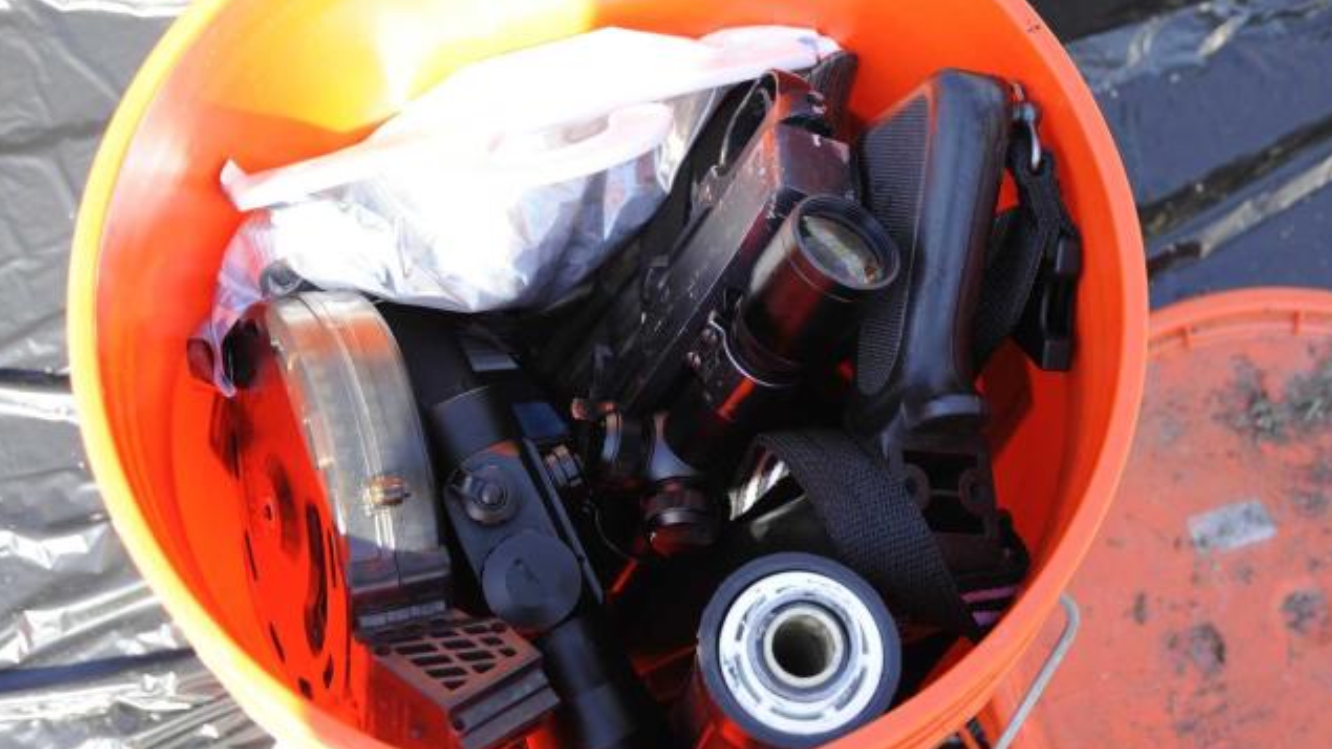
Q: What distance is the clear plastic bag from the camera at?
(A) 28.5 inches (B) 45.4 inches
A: A
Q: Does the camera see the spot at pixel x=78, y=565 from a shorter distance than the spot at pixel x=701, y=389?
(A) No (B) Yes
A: A
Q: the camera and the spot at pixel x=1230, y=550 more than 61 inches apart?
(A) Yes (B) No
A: B
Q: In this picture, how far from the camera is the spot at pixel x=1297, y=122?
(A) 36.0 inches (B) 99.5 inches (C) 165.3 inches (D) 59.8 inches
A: A
